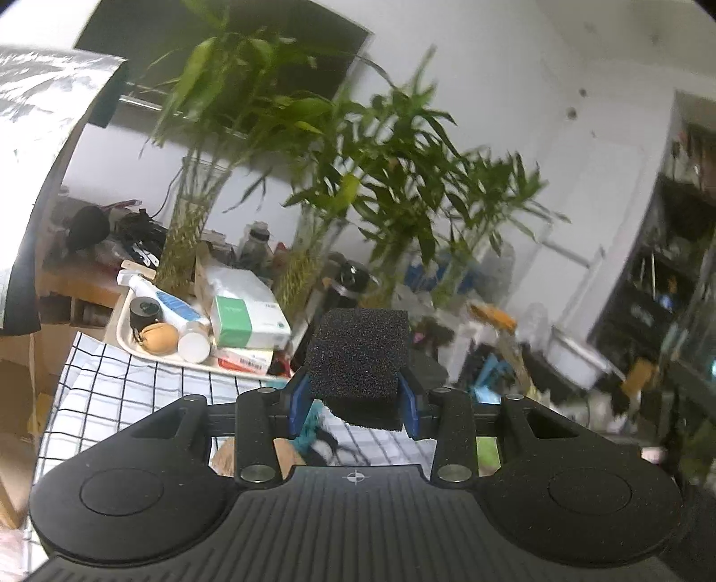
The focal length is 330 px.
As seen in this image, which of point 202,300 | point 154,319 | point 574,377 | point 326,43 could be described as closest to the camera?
point 154,319

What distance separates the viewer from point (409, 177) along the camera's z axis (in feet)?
2.542

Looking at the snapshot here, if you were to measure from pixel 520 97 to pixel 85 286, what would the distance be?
1.899 m

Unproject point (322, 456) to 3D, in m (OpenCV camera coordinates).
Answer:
(-0.044, 0.218, 0.419)

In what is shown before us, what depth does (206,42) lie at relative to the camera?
34.6cm

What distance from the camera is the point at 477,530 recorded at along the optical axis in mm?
43

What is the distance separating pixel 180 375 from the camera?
0.461m

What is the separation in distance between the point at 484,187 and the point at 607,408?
0.877m

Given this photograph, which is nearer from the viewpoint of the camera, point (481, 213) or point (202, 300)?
point (202, 300)

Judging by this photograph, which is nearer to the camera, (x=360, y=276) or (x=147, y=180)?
(x=360, y=276)

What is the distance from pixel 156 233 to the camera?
76.5 centimetres

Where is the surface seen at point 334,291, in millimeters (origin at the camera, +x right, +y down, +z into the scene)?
(-37, -11, 587)

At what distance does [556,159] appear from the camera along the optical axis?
139.7 cm

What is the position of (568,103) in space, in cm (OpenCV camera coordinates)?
(123.0, -112.1, 137.3)

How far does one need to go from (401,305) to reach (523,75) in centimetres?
136.9

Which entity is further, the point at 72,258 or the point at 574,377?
the point at 574,377

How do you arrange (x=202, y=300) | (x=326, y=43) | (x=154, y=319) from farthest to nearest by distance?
(x=326, y=43)
(x=202, y=300)
(x=154, y=319)

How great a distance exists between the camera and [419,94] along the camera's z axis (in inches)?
20.14

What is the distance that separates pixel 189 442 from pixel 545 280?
157.3 cm

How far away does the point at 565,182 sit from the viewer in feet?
4.382

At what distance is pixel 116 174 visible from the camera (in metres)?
0.852

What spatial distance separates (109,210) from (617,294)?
1.923m

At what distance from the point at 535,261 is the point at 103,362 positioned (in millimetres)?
1624
